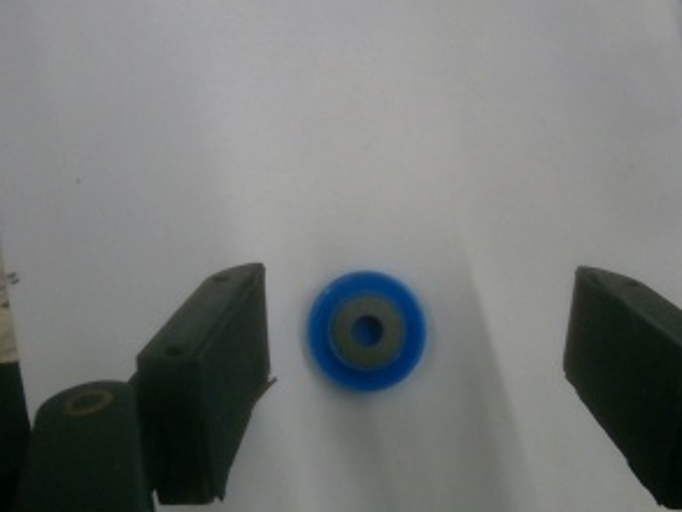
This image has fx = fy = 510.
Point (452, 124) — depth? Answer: The camera sees point (452, 124) at a depth of 5.6 inches.
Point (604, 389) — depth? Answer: The camera sees point (604, 389) at a depth of 3.3 inches.
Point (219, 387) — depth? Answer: The camera sees point (219, 387) at a depth of 2.9 inches.
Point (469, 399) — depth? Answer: The camera sees point (469, 399) at a depth of 5.1 inches.
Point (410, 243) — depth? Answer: The camera sees point (410, 243) at a depth of 5.3 inches.
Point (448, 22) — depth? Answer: The camera sees point (448, 22) at a depth of 5.8 inches.
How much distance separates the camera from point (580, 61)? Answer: Point (580, 61) appears at a camera distance of 5.7 inches.
